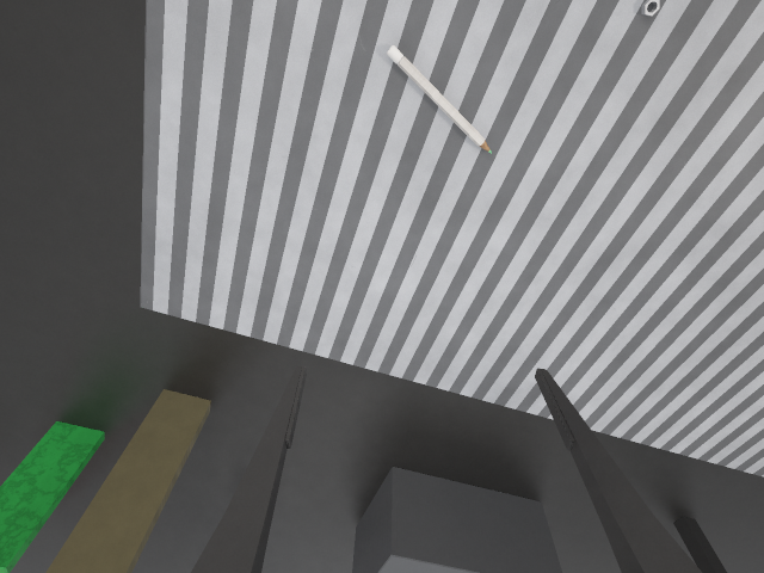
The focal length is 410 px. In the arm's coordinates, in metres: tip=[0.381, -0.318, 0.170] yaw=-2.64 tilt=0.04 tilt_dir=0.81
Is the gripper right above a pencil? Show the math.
Pencil: pixel (437, 98)
Spot straight below the gripper: (408, 181)
Error right in the image ≈ 0.020 m
Error up in the image ≈ 0.071 m
Image right, in the arm's axes = (cos(yaw), sin(yaw)) = (cos(-2.64), sin(-2.64)) = (-0.877, -0.481)
Image up, in the arm's axes = (-sin(yaw), cos(yaw)) = (0.481, -0.877)
Move = error right × image right + error up × image up = 0.020 × (-0.877, -0.481) + 0.071 × (0.481, -0.877) = (0.017, -0.072) m
Goal = tip + move = (0.381, -0.318) + (0.017, -0.072) = (0.398, -0.390) m
Distance to move = √(0.017² + (-0.072)²) = 0.074 m
Lined up (within 0.02 m)? 0.074 ≥ 0.02, so no
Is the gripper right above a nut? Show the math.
Nut: pixel (646, 5)
Spot straight below the gripper: (408, 181)
Error right in the image ≈ 0.164 m
Error up in the image ≈ 0.134 m
Image right, in the arm's axes = (cos(yaw), sin(yaw)) = (cos(-2.64), sin(-2.64)) = (-0.877, -0.481)
Image up, in the arm's axes = (-sin(yaw), cos(yaw)) = (0.481, -0.877)
Move = error right × image right + error up × image up = 0.164 × (-0.877, -0.481) + 0.134 × (0.481, -0.877) = (-0.079, -0.196) m
Goal = tip + move = (0.381, -0.318) + (-0.079, -0.196) = (0.302, -0.514) m
Distance to move = √((-0.079)² + (-0.196)²) = 0.211 m
Lined up (within 0.02 m)? 0.211 ≥ 0.02, so no
